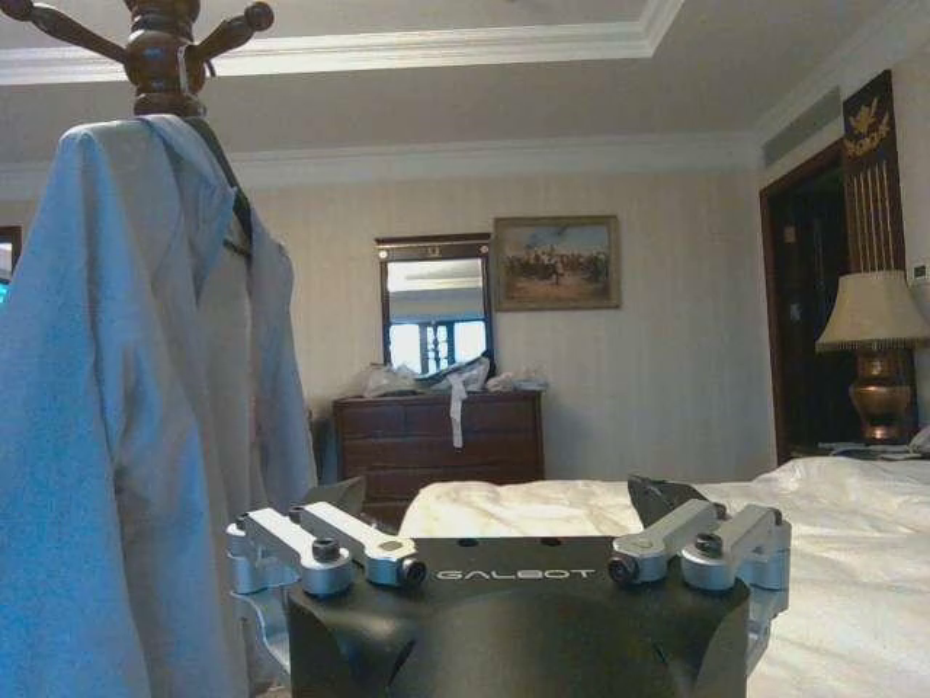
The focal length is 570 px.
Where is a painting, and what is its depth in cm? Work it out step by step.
Pixel: (557, 262)
Endpoints: (494, 264), (619, 261)
Span in the image = sqrt((619 - 494)^2 + (264 - 261)^2) = 125 px
Actual span: about 82.2 cm
Depth = focal length * actual span / span in the image = 570 * 82.2 / 125 = 374.8 cm
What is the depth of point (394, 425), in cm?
323.3
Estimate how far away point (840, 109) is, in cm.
293.5
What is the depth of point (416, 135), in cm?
361.1
